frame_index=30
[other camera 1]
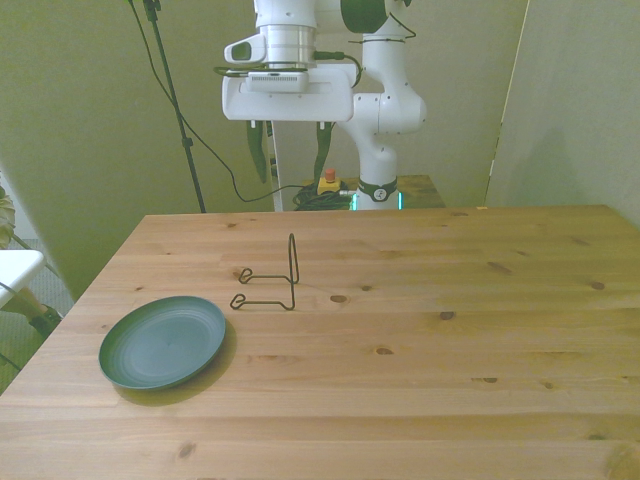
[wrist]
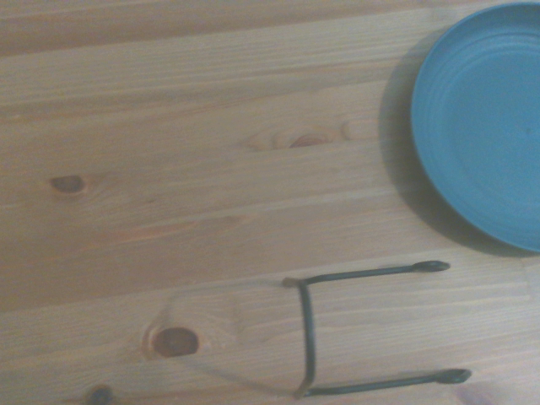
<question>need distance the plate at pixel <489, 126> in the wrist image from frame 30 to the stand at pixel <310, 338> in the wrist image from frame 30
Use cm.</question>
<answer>Around 21.2 centimeters.</answer>
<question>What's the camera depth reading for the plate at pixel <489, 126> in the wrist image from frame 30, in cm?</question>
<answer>Around 39.6 centimeters.</answer>
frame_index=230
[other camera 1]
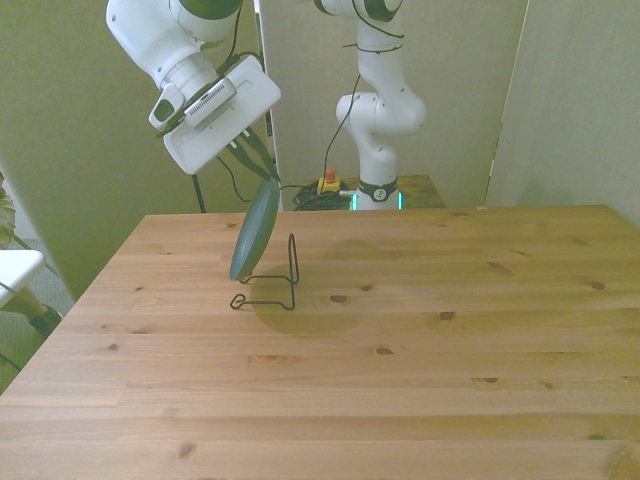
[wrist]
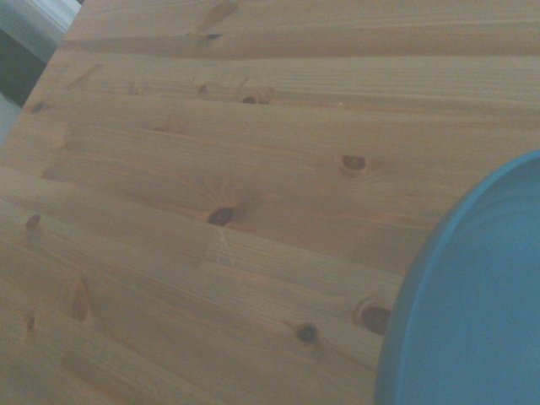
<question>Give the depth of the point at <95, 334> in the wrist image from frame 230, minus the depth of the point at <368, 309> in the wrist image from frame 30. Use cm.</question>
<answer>16.0 centimeters.</answer>
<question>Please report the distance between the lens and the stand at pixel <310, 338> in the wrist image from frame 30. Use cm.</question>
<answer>Around 35.7 centimeters.</answer>
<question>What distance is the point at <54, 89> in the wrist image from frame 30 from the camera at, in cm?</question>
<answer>Around 40.5 centimeters.</answer>
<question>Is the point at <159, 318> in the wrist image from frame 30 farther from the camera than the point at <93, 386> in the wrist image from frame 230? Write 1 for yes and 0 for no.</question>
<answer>0</answer>
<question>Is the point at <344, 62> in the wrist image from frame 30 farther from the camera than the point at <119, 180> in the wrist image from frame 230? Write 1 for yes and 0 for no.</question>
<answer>0</answer>
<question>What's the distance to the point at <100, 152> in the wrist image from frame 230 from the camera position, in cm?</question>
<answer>Around 66.5 centimeters.</answer>
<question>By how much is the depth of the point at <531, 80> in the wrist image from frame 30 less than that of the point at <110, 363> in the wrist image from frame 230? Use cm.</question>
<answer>9.0 centimeters.</answer>
